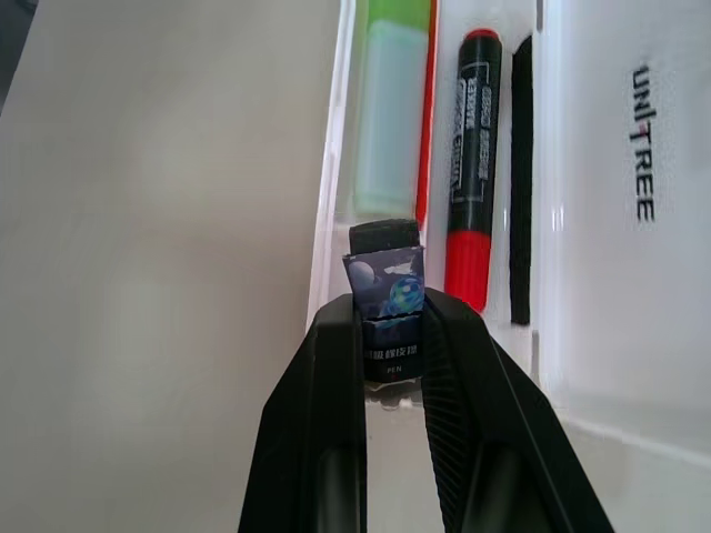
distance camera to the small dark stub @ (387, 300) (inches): 3.6
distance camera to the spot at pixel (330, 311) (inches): 3.4
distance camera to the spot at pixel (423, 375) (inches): 3.6
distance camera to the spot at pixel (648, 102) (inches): 5.7
